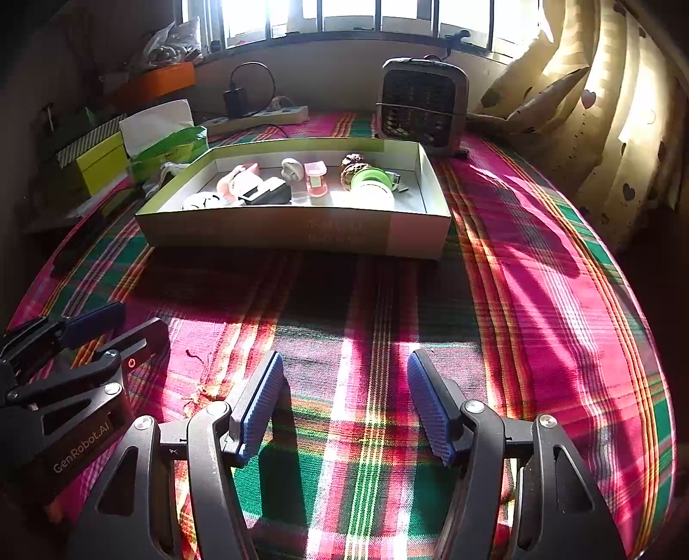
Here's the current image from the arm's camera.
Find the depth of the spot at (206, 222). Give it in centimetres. Estimated at 16.5 cm.
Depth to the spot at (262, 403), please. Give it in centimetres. It's roughly 8.5 cm from the lens.
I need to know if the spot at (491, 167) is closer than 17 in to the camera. Yes.
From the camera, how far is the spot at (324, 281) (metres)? The camera is 0.162 m from the spot at (324, 281).
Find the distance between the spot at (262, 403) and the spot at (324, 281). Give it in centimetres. Estimated: 9.1 cm.
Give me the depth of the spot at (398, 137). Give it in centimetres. Approximately 29.9 cm.
